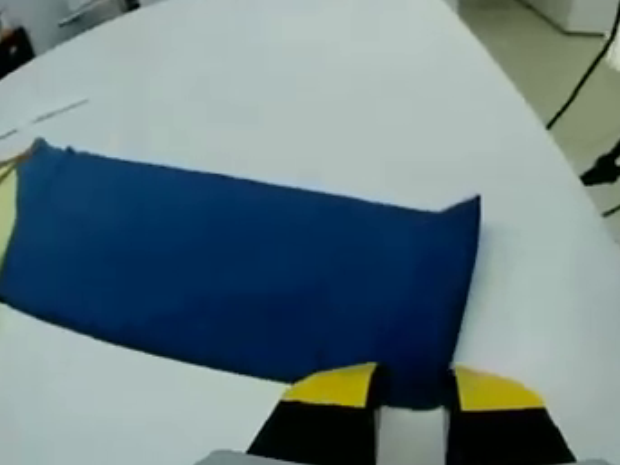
how far the surface at [573, 35] from the blue sleeve located at [239, 268]
Tell me briefly.
Answer:
Looks like 284.0 cm.
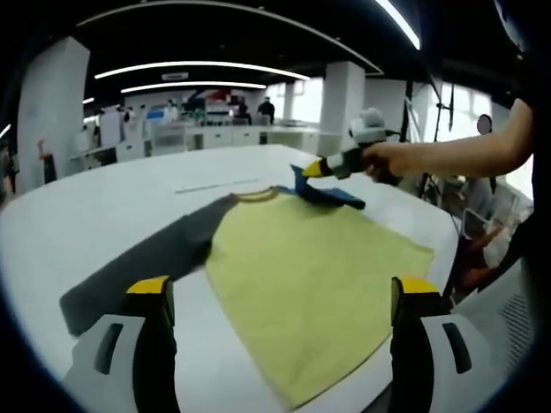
how far the grey sleeve located at [141, 262] from the surface at [361, 129]
Tell me briefly.
Answer:
Looks like 45.0 cm.
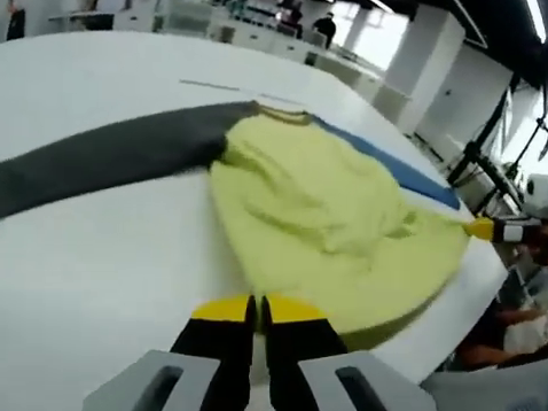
how far the surface at [329, 68] from the surface at [454, 98]
Tell me briefly.
Answer:
Looks like 286.3 cm.
